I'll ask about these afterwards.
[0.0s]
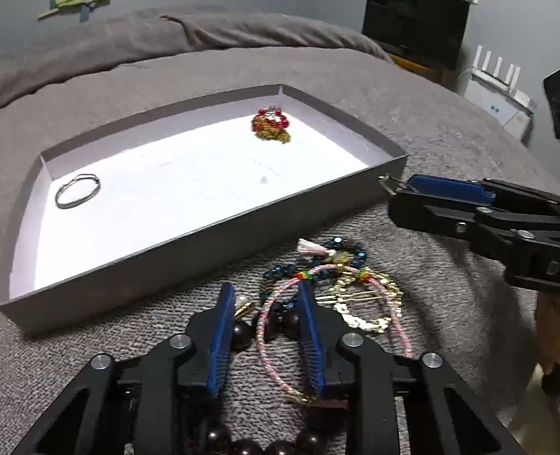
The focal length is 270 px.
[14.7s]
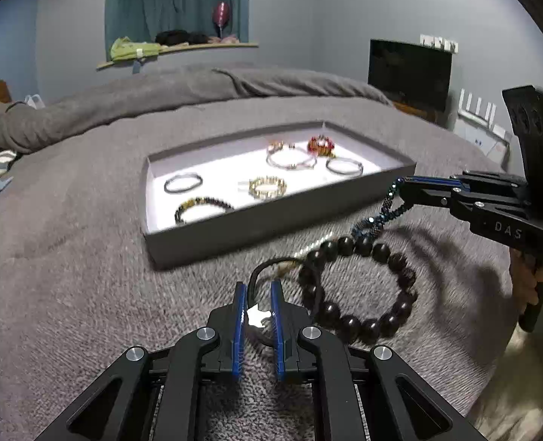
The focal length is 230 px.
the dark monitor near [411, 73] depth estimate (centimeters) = 115
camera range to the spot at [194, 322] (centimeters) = 12
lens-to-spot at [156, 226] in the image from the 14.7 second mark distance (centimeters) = 19
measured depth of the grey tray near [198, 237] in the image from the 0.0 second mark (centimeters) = 12
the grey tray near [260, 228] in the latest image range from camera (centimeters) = 17
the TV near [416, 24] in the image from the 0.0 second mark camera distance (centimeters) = 105
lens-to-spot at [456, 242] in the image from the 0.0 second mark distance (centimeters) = 18
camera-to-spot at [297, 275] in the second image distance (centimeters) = 15
